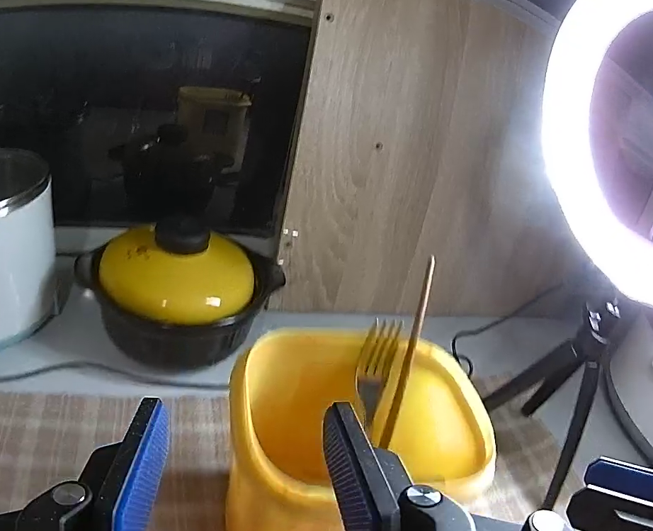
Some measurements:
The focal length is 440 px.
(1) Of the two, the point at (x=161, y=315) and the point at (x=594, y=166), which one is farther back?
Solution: The point at (x=161, y=315)
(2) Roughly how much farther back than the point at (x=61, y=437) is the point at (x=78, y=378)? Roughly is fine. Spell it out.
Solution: Six centimetres
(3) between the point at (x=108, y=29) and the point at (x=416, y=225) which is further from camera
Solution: The point at (x=416, y=225)
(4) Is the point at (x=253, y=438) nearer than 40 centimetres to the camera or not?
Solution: Yes
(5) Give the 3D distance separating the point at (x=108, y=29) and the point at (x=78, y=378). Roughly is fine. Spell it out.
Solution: Thirty-seven centimetres
